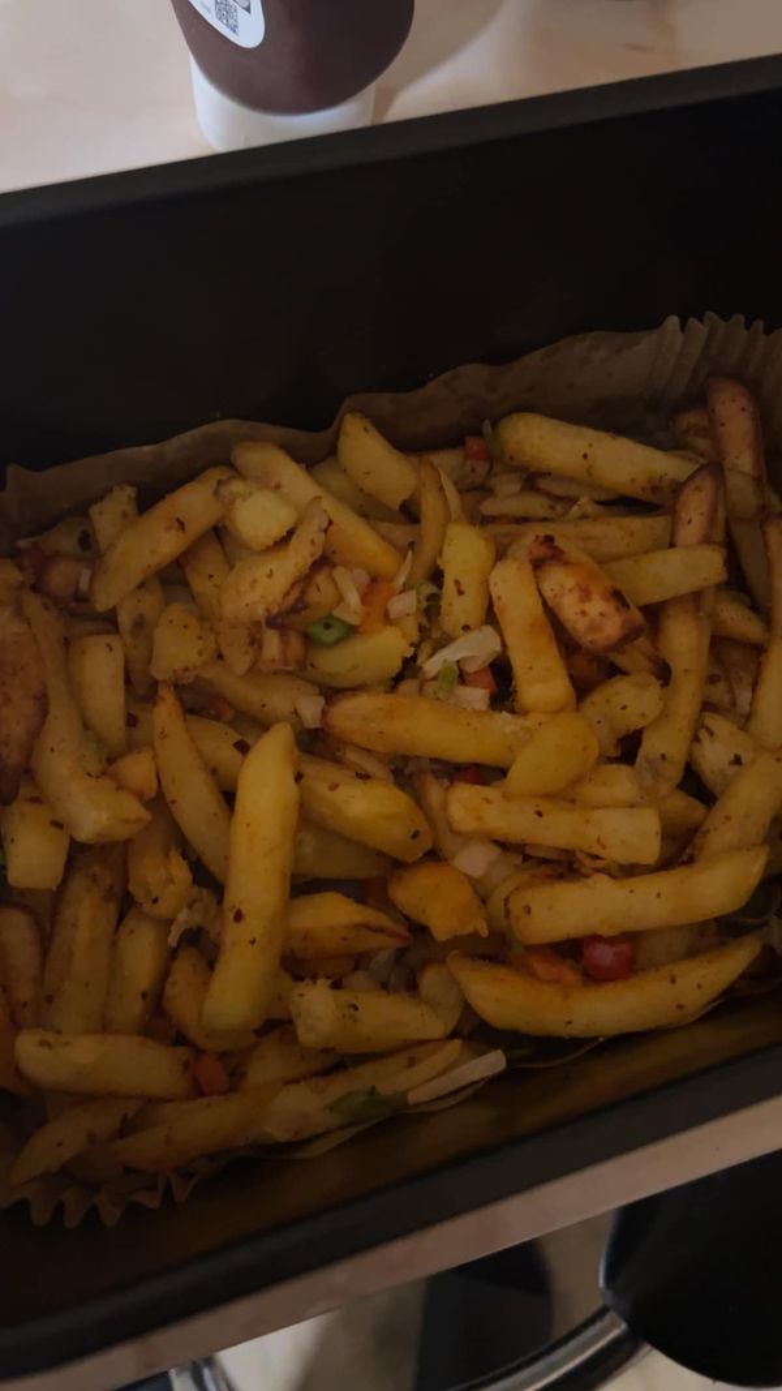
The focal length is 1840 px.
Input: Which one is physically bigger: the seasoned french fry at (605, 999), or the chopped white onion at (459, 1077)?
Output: the seasoned french fry
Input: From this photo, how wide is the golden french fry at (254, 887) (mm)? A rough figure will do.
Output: 14 mm
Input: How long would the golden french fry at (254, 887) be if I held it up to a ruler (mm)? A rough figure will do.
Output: 70 mm
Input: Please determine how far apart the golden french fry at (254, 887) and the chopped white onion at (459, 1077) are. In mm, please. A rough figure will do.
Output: 64 mm
